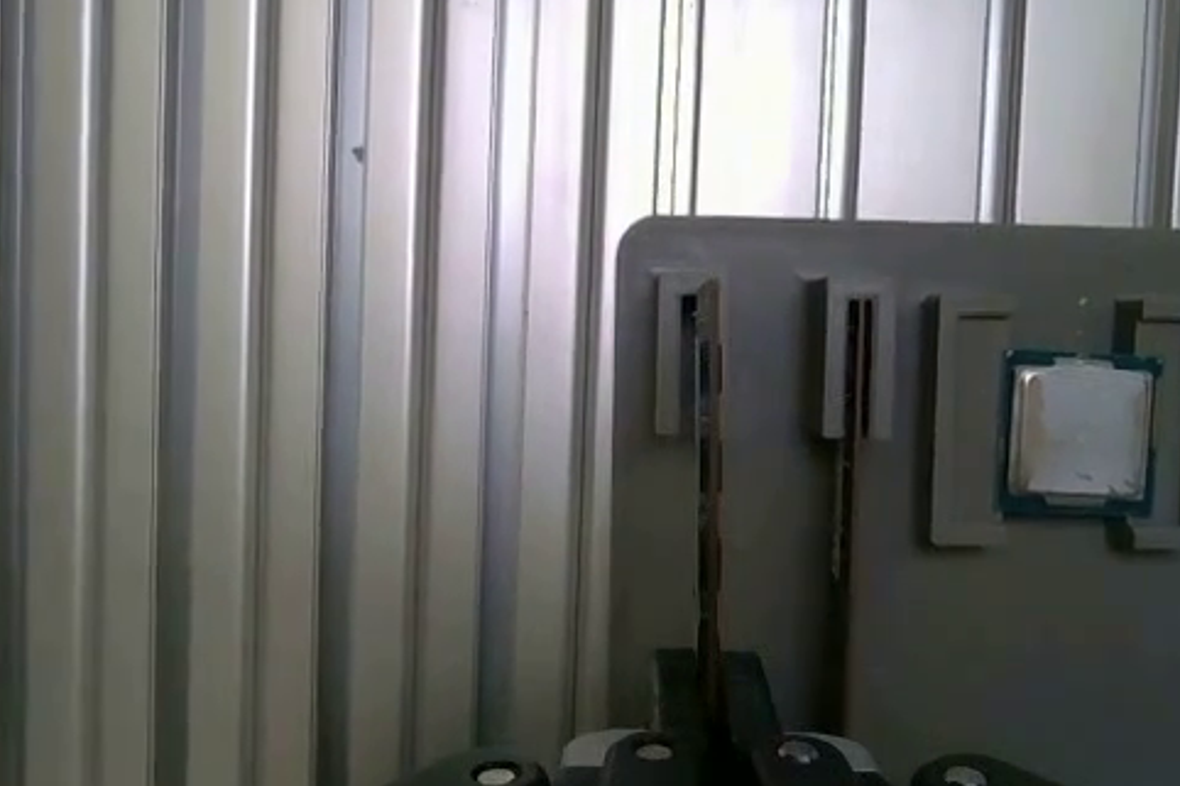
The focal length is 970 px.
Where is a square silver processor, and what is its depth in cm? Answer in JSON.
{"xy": [1083, 412], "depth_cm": 21.5}
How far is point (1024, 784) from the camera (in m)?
0.10
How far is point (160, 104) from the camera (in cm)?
23.0
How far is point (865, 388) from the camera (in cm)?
20.8
